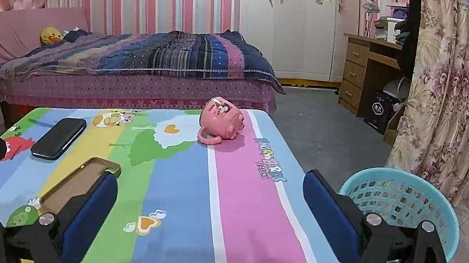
- When shrinking the frame from the right edge only, which survives the crop longest, the black phone or the pink mug?
- The black phone
- If the image is rotated 180 degrees, which side of the black phone does the pink mug end up on: left or right?
- Left
